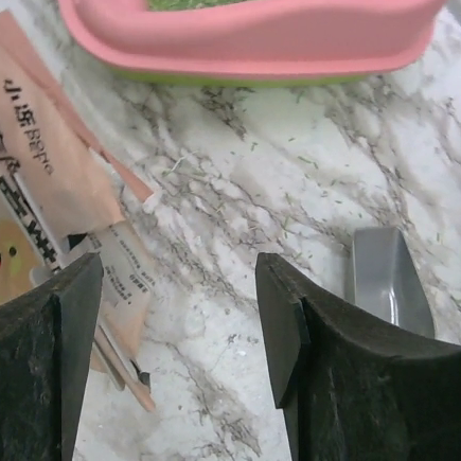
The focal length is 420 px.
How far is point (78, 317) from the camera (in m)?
0.116
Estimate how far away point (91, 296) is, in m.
0.131
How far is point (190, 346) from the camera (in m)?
0.395
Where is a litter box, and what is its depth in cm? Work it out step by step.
Position in the image: (321, 36)
Edges: (64, 19), (433, 19)
Size in the image = 433 − 64 = 369 px
Real size ≈ 31.5 cm
Depth = focal length × real size ÷ size in the image = 420 × 31.5 ÷ 369 = 35.9 cm
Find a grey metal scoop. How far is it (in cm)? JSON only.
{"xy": [383, 281], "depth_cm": 42.5}
